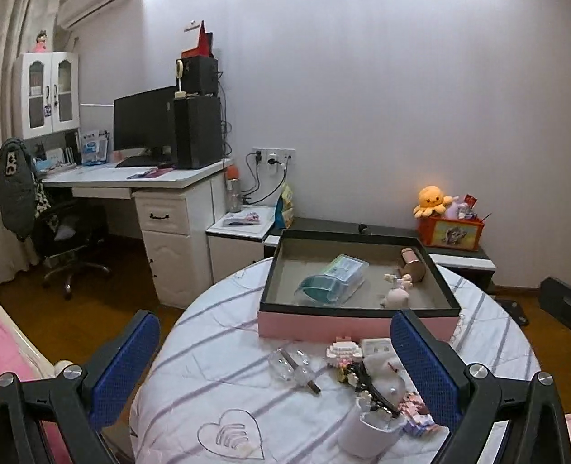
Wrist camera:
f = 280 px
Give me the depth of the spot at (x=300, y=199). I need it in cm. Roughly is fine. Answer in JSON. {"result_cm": 159}
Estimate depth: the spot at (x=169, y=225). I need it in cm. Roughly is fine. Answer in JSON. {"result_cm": 121}
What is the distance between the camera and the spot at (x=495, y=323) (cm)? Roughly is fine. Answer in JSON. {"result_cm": 35}
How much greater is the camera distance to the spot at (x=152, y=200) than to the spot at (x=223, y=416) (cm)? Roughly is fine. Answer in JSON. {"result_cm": 93}
